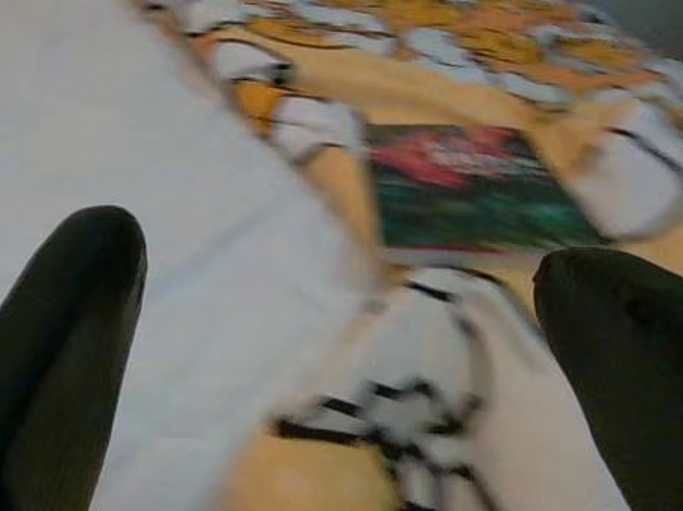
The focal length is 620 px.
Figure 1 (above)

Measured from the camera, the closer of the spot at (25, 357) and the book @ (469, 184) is the spot at (25, 357).
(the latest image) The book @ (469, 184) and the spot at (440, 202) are 4 cm apart.
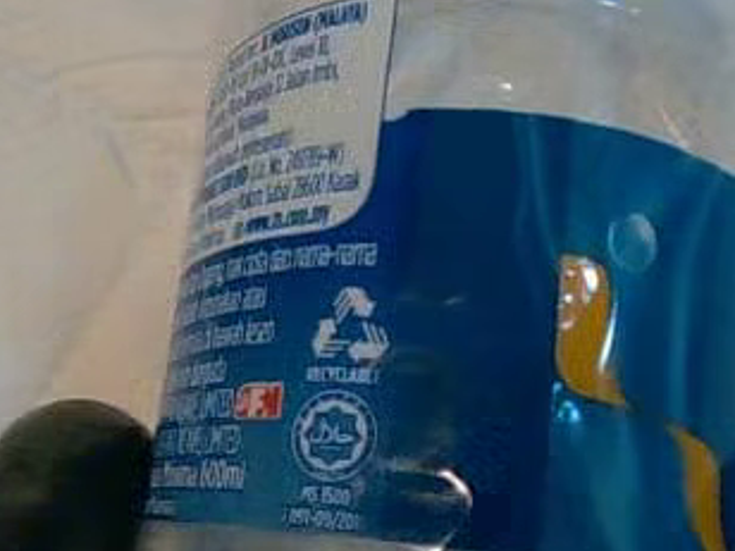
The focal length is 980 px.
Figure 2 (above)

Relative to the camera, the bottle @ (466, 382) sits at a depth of 7 cm.
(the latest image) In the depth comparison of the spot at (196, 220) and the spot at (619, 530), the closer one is the spot at (619, 530).
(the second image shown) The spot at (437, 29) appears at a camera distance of 9 cm.
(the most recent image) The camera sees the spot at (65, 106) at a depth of 16 cm.
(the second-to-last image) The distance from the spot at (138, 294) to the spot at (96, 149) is 39 cm.
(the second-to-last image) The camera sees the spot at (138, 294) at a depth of 10 cm.
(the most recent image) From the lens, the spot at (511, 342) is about 7 cm away.
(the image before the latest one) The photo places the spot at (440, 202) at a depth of 41 cm.
